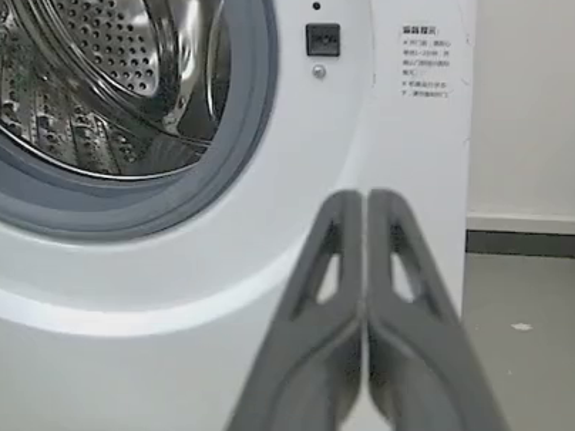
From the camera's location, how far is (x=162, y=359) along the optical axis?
1.964 ft

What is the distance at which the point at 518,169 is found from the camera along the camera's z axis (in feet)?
3.190

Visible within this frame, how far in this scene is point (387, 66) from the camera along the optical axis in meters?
0.431

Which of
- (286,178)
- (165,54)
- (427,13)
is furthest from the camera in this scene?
(165,54)

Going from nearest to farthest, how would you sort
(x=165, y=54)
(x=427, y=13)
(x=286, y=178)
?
1. (x=427, y=13)
2. (x=286, y=178)
3. (x=165, y=54)

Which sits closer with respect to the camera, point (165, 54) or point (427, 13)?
point (427, 13)

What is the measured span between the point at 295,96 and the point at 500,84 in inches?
20.97

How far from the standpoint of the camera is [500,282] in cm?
101.2

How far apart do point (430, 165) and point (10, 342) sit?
397 millimetres

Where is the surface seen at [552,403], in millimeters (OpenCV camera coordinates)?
(308, 217, 799)

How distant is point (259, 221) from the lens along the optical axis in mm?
533

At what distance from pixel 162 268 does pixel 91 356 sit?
0.108 m

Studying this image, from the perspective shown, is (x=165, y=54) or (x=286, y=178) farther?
(x=165, y=54)

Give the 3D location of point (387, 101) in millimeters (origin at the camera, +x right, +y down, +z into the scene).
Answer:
(65, -74, 443)

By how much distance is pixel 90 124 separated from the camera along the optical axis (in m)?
0.888

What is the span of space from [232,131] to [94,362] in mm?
250

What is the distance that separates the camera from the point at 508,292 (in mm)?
990

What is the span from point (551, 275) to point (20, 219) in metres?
0.743

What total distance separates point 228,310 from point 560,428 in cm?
43.5

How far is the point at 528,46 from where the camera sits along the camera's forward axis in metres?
0.884

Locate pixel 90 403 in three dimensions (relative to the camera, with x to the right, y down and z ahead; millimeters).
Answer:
(-170, 163, 645)

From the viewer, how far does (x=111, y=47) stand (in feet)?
2.954
